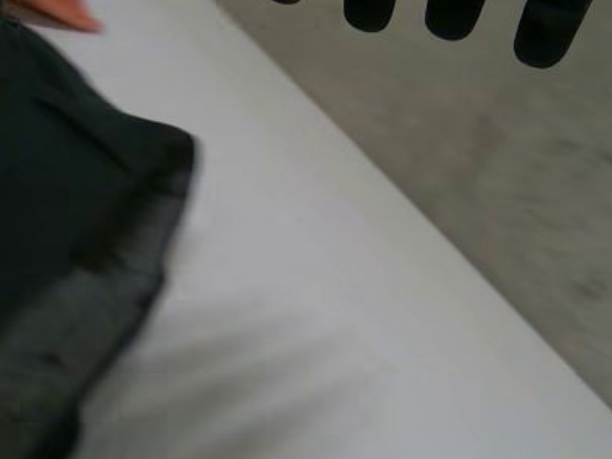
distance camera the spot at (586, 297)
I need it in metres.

about 0.612m

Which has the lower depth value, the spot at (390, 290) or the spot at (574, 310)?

the spot at (390, 290)

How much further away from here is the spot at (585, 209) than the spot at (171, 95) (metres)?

about 0.085m

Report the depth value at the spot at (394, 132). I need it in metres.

about 0.711m

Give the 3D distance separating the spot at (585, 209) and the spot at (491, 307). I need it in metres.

about 0.131m

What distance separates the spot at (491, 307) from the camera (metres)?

about 0.604m

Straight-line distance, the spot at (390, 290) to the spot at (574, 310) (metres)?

about 0.237m

